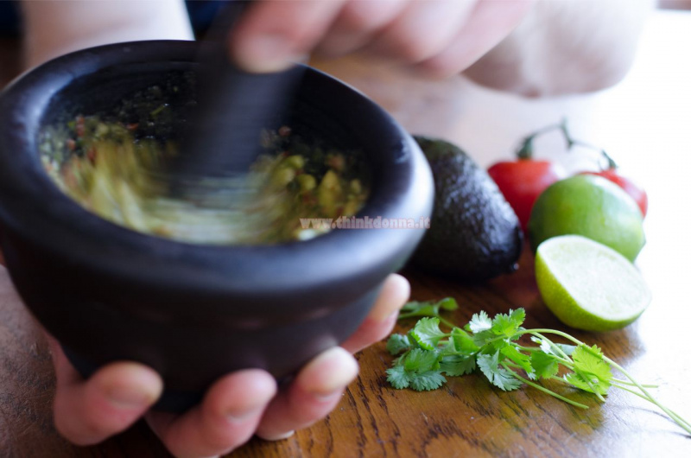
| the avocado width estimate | 7.4cm |
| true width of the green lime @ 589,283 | 6.0cm |
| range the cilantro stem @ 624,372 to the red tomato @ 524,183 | 17.2cm |
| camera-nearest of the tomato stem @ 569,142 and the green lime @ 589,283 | the green lime |
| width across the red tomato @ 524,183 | 4.2cm |
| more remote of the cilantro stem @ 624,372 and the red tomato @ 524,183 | the red tomato |
